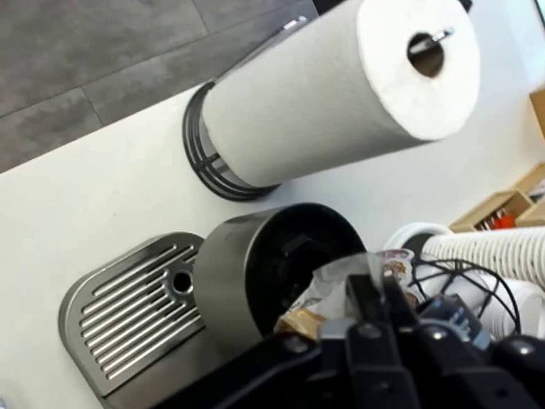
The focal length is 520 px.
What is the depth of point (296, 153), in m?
0.541
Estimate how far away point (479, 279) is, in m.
0.612
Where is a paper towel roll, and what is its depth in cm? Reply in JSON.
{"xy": [327, 104], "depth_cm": 45.1}
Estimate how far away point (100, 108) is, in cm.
149.4
